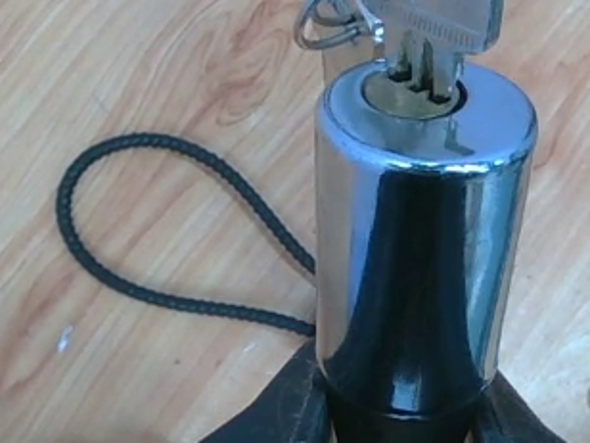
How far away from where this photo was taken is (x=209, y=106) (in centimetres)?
33.0

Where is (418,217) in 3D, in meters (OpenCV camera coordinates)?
(0.013, 0.000, 0.087)

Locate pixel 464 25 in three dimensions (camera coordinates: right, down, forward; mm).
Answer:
(17, -20, 83)

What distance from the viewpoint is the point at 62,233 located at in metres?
0.315

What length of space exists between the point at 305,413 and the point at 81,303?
0.221m

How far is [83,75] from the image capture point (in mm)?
330

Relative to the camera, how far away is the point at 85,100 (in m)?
0.328

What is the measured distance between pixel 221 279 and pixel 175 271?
0.056 ft

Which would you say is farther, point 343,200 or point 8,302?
point 8,302

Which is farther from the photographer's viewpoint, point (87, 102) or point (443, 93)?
point (87, 102)

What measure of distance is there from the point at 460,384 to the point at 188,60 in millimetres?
251

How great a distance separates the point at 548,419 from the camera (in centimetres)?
31.5

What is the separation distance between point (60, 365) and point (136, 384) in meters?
0.028

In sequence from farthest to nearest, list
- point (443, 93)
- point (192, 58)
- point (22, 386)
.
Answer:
point (192, 58) > point (22, 386) > point (443, 93)

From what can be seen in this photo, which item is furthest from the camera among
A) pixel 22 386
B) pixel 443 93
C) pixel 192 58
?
pixel 192 58

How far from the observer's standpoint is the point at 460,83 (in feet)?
0.303

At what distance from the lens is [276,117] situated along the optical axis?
1.086 ft

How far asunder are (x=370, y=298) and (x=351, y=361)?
13 millimetres

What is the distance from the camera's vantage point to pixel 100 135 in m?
0.326

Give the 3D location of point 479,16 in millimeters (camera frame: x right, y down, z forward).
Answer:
(19, -20, 82)

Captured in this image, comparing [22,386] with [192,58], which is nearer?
[22,386]

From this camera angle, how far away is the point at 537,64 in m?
0.341

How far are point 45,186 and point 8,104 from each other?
3.4cm
